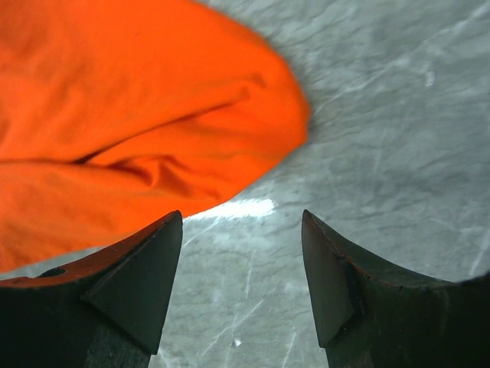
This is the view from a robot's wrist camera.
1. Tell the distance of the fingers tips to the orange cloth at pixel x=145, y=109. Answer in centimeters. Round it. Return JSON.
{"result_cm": 12}
